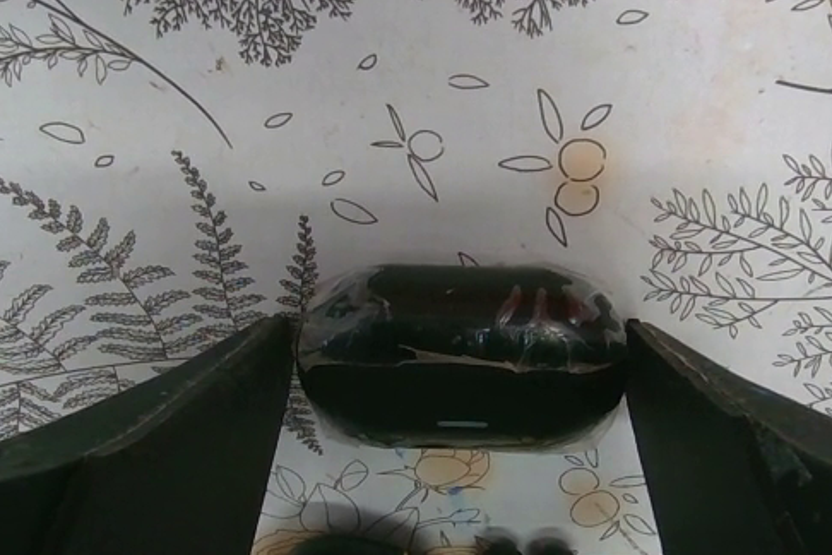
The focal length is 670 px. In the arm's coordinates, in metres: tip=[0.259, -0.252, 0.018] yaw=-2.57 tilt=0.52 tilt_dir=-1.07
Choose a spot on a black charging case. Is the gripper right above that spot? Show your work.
Black charging case: at (416, 353)
Where the gripper would land: (456, 337)
Offset right in the image ≈ -0.008 m
Offset up in the image ≈ 0.008 m (as if seen from straight overhead; perspective puts the point's pixel below the landing spot)
Image right, in the arm's axes = (cos(yaw), sin(yaw)) = (cos(-2.57), sin(-2.57)) = (-0.841, -0.541)
Image up, in the arm's axes = (-sin(yaw), cos(yaw)) = (0.541, -0.841)
Move = offset right × image right + offset up × image up = -0.008 × (-0.841, -0.541) + 0.008 × (0.541, -0.841) = (0.011, -0.002) m
New position = tip + move = (0.259, -0.252) + (0.011, -0.002) = (0.270, -0.254) m
Length of the move = √(0.011² + (-0.002)²) = 0.011 m
Lined up (within 0.02 m)? 0.011 < 0.02, so yes
